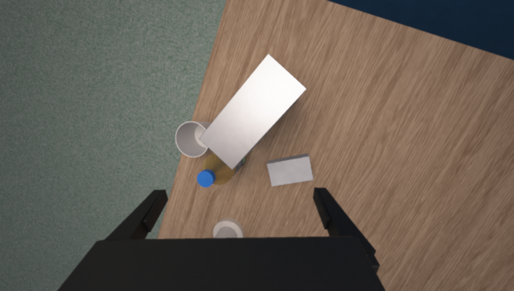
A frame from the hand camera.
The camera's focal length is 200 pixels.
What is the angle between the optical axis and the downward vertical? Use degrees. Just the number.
14
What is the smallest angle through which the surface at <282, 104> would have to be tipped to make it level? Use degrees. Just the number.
0
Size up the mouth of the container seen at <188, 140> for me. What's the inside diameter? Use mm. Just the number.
82
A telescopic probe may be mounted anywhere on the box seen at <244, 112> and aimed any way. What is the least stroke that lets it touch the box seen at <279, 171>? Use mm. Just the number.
52
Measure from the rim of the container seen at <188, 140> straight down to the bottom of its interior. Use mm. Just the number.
83
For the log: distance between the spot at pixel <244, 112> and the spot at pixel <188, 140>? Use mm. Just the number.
289
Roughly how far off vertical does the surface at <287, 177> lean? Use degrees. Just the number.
90
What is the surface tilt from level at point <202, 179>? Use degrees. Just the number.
0
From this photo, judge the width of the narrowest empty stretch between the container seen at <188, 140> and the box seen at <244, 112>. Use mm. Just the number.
50
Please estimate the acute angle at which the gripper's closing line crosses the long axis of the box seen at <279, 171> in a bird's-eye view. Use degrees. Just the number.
12
